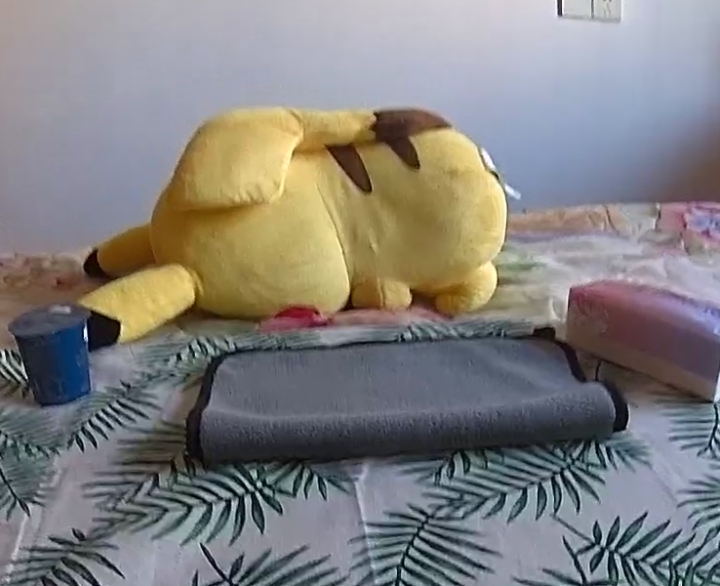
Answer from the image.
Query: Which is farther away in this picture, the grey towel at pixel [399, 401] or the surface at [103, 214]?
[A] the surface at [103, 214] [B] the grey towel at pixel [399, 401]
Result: A
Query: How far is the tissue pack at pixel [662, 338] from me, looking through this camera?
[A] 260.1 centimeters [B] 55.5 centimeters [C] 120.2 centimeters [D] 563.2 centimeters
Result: B
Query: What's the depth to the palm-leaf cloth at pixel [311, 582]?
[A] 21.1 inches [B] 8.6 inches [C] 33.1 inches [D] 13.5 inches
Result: D
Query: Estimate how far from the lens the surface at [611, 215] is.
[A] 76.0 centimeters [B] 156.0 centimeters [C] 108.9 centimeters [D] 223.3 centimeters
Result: C
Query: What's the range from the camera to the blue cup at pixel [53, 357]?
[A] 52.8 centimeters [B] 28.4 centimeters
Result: A
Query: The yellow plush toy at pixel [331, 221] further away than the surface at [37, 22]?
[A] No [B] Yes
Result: A
